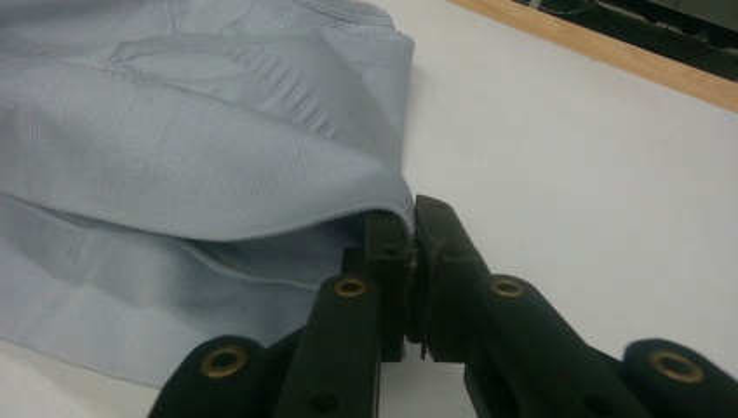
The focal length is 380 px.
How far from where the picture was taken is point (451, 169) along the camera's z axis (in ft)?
0.75

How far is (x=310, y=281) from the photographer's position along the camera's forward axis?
6.60 inches

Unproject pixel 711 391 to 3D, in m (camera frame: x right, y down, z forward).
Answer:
(0.048, 0.025, 0.053)

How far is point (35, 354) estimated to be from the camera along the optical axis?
14.4cm

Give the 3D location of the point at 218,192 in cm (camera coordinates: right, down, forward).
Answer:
(-5.3, -0.6, 13.3)

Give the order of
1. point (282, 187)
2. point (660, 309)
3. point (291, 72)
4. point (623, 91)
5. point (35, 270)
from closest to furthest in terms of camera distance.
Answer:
point (282, 187), point (35, 270), point (660, 309), point (291, 72), point (623, 91)

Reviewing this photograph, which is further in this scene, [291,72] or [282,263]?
[291,72]

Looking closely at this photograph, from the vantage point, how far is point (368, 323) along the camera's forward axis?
63mm

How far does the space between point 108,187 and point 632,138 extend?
316 mm

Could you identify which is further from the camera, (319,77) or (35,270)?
(319,77)

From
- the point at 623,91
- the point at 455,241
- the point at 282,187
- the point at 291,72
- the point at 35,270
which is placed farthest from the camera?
the point at 623,91

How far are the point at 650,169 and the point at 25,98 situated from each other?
0.34 meters

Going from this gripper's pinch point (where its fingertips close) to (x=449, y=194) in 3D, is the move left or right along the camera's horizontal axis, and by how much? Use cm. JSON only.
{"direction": "right", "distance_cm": 3.8}

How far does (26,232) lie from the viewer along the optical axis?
0.17m

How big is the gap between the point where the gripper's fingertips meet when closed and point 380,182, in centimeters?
2.1

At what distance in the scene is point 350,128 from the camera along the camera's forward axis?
21.7 centimetres

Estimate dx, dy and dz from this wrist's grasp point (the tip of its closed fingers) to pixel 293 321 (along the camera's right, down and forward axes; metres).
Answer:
(-0.040, 0.039, 0.047)

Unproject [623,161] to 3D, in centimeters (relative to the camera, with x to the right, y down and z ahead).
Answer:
(17.0, -3.2, 24.9)

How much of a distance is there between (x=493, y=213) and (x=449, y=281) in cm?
14.4

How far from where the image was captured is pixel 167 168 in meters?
0.14

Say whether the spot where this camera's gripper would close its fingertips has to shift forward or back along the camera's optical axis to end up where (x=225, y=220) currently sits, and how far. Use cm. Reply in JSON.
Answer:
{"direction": "forward", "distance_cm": 1.9}

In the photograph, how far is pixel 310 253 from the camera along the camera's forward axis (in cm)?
16.9

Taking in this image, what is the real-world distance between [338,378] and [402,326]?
0.03m

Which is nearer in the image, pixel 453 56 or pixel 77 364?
pixel 77 364

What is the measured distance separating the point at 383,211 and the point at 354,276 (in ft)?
0.12

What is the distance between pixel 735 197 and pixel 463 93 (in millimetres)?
185

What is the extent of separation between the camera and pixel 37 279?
6.21 inches
